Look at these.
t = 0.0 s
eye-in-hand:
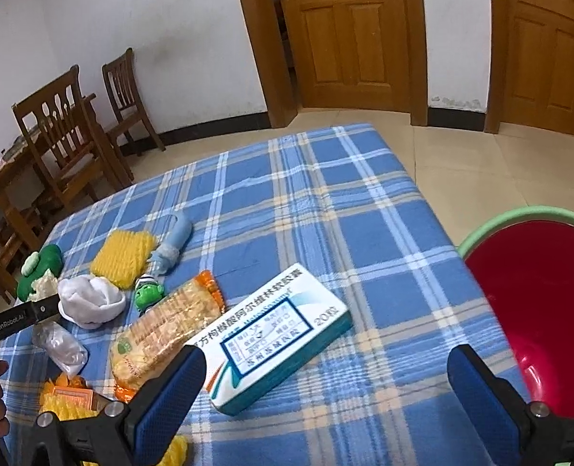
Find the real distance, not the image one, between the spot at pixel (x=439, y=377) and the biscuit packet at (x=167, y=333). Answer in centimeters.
16.2

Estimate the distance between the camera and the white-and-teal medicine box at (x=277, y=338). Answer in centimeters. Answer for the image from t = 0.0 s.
14.8

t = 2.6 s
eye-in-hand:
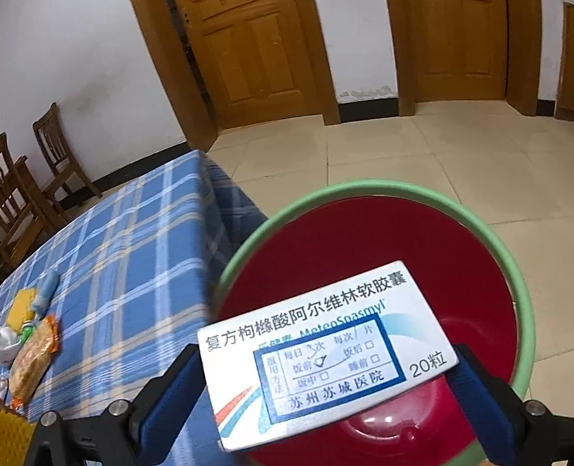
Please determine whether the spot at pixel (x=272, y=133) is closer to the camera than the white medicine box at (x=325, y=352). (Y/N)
N

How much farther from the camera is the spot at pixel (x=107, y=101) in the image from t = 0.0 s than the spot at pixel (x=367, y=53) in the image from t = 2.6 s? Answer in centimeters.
67.2

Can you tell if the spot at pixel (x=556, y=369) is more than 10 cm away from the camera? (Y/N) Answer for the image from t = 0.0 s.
Y

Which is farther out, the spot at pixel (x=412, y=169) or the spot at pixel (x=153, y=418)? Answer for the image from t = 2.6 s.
spot at pixel (x=412, y=169)

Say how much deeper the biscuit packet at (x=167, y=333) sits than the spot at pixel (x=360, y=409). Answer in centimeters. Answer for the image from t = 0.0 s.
4.2

